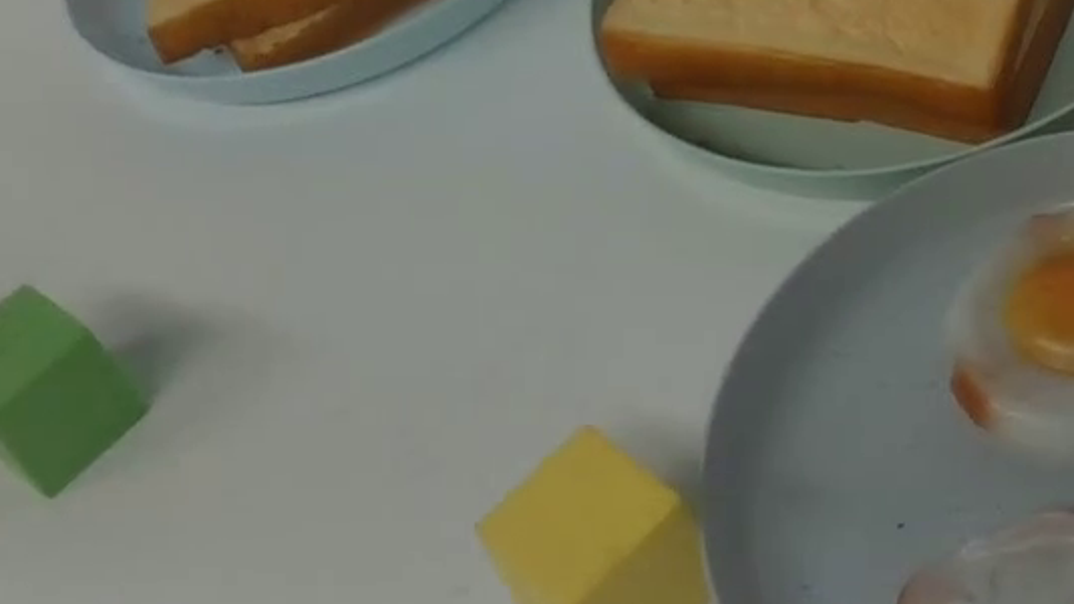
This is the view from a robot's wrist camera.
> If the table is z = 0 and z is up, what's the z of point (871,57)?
It's 37 millimetres up.
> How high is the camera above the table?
It's 358 millimetres up.
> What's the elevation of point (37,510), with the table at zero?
Its height is 0 millimetres.
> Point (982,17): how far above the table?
Its height is 38 millimetres.
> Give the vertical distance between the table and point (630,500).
It's 34 millimetres up.
